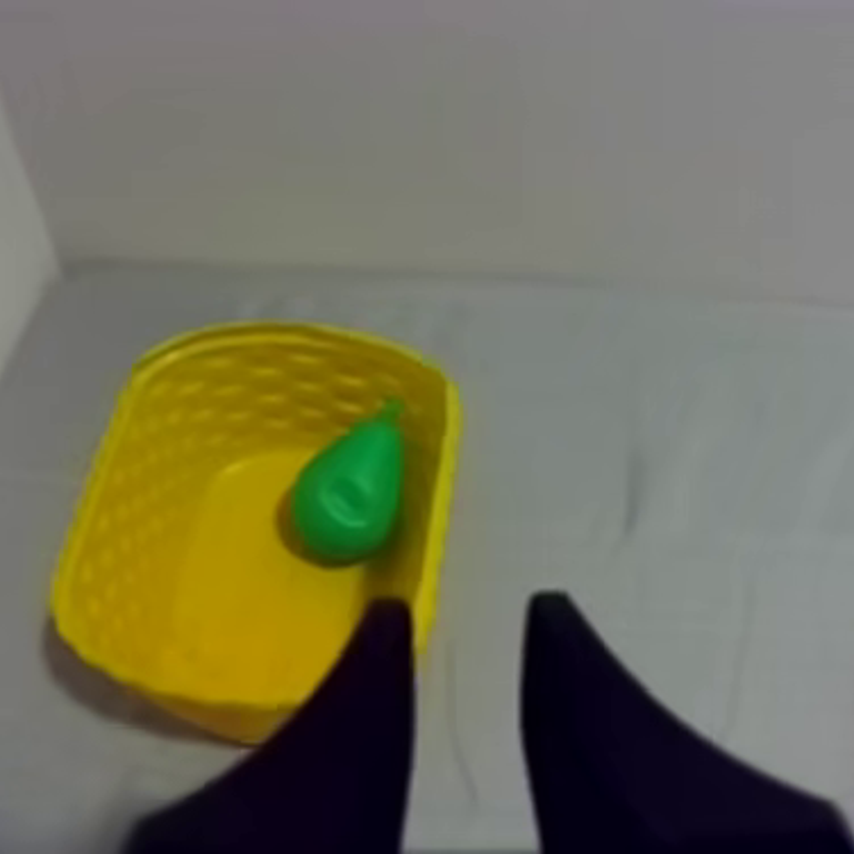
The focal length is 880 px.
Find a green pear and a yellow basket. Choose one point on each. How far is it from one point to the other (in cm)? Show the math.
Green pear: pixel (348, 489), depth ≈ 51.4 cm
Yellow basket: pixel (151, 507), depth ≈ 51.1 cm
Offset across the image ≈ 12.3 cm
Depth offset = 51.4 − 51.1 = 0.3 cm
Straight-line distance = √(offset across the image² + depth offset²) = √(12.3² + 0.3²) = 12.3 cm
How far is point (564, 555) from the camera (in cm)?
55.5
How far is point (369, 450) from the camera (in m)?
0.52
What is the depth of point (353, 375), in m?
0.53
